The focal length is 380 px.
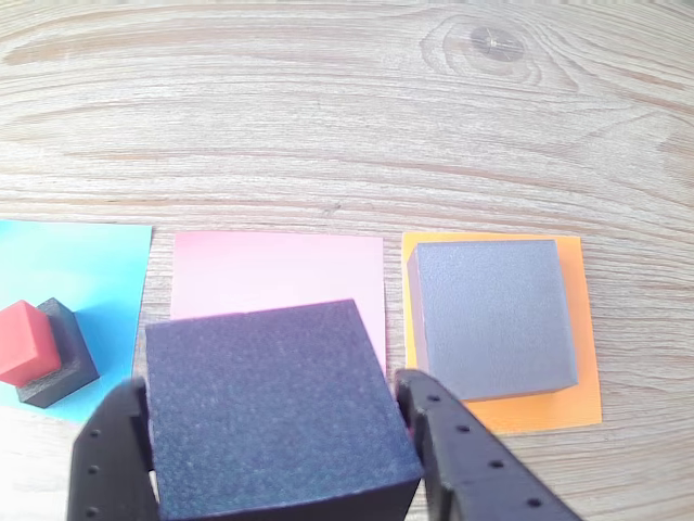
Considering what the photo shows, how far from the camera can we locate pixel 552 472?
253mm

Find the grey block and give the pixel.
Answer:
[490, 317]

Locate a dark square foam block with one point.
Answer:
(277, 407)

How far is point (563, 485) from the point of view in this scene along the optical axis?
0.251 m

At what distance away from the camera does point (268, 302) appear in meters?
0.268

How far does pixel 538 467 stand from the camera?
10.03 inches
